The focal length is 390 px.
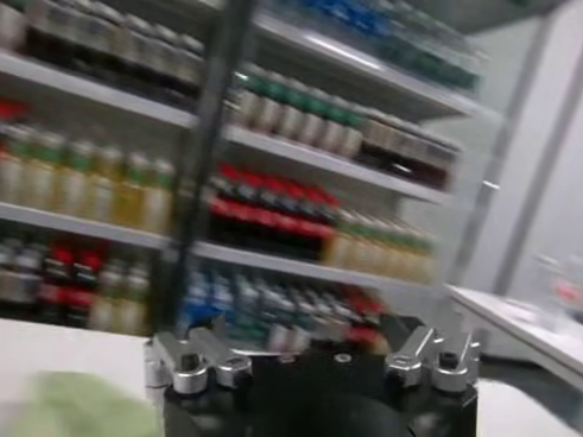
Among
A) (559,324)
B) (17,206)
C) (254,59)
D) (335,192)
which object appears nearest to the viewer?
(17,206)

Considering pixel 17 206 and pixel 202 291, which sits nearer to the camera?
pixel 17 206

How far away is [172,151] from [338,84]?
0.685m

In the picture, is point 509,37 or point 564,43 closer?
point 509,37

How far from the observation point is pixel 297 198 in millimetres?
1289

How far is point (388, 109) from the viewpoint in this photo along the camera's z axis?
5.493 feet

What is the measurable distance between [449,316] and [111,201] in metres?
1.140

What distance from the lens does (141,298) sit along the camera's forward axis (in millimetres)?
1158

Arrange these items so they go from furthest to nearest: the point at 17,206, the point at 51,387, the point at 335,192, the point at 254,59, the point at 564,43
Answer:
the point at 564,43, the point at 335,192, the point at 254,59, the point at 17,206, the point at 51,387

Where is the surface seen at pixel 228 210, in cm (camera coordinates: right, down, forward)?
(-19.3, -2.4, 120.1)

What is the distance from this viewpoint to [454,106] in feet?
4.885

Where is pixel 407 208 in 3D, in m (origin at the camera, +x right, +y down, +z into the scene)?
(0.519, -0.045, 1.761)

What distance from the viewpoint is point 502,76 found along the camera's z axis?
1.783 metres

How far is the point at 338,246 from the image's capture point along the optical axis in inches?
53.39

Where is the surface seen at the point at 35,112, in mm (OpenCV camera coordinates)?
(-825, -341, 1237)

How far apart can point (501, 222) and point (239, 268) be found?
172.1 centimetres

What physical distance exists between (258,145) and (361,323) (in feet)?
2.418

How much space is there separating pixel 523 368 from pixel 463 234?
1757 mm

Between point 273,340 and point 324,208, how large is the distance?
1.562 feet

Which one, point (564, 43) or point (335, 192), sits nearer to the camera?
point (335, 192)

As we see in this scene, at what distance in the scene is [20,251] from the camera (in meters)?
1.092

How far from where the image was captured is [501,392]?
24.39 inches

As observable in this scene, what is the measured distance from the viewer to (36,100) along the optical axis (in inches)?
49.10
